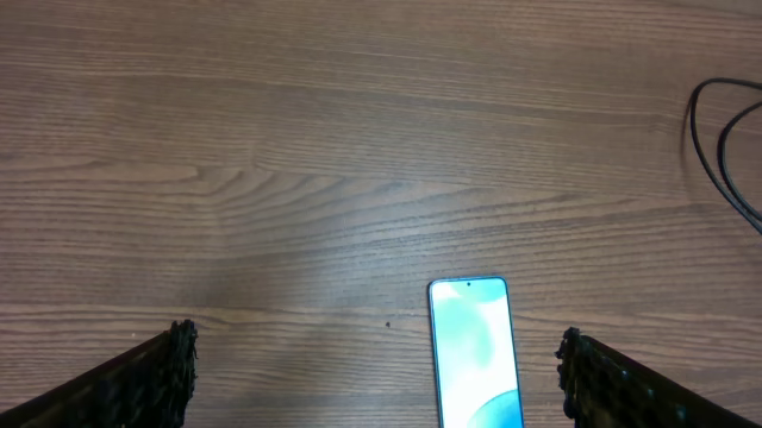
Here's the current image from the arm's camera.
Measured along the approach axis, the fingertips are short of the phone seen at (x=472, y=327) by 19.8cm.
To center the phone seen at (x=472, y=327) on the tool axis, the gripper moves 8.1cm right and 17.2cm down.
